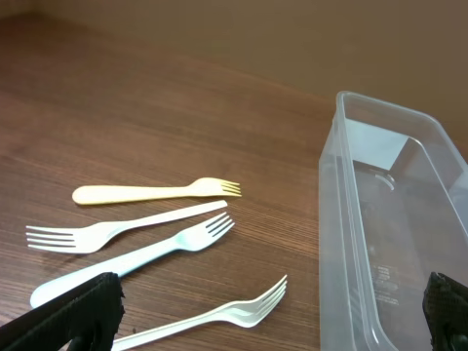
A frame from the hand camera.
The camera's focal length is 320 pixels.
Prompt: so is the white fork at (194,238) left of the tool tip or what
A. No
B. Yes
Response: B

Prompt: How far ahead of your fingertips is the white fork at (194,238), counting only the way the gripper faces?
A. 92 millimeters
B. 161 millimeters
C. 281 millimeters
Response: B

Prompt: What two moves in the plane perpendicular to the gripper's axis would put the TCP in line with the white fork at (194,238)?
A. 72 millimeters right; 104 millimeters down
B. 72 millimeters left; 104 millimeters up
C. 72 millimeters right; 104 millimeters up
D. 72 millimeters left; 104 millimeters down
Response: D

